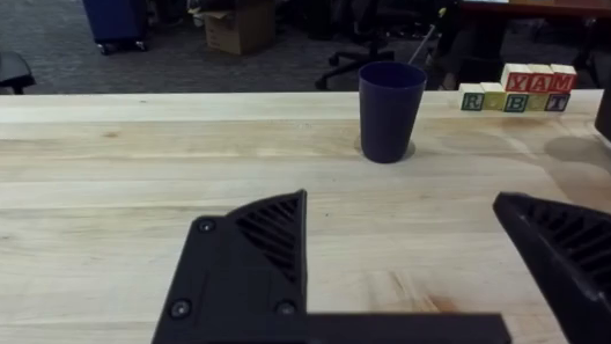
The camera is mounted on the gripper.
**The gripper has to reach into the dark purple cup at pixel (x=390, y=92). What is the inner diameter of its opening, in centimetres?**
6.9

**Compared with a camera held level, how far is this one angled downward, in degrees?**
37

